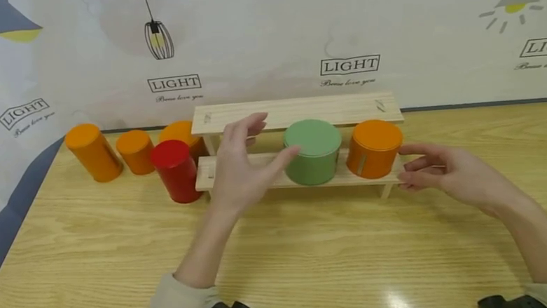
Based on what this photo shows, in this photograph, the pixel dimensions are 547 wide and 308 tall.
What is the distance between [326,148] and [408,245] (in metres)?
0.182

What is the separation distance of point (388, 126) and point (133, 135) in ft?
1.276

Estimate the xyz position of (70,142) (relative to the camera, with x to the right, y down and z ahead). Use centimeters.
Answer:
(-32.6, -1.9, 52.1)

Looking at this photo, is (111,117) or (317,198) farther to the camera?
(111,117)

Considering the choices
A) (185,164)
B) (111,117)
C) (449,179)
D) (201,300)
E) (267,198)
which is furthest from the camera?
(111,117)

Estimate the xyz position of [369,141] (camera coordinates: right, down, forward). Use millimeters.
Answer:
(121, -19, 482)

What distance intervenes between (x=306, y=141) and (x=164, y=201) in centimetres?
26.2

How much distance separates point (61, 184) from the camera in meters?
0.593

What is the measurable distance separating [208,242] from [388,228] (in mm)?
265

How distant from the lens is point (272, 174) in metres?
0.407

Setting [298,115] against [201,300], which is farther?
[298,115]

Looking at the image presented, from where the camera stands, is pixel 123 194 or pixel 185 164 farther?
pixel 123 194

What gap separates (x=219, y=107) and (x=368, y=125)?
21.9 centimetres

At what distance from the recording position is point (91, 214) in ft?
1.804

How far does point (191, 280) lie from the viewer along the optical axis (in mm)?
374

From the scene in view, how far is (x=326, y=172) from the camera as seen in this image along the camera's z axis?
0.498 meters

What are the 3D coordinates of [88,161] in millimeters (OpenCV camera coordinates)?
(-312, 16, 553)

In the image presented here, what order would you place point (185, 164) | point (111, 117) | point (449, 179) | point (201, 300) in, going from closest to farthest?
point (201, 300)
point (449, 179)
point (185, 164)
point (111, 117)

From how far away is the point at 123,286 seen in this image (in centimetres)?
46.9

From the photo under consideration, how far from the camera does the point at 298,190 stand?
22.17 inches

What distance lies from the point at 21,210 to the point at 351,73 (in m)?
0.623

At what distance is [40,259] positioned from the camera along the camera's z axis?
19.45 inches

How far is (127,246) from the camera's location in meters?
0.506
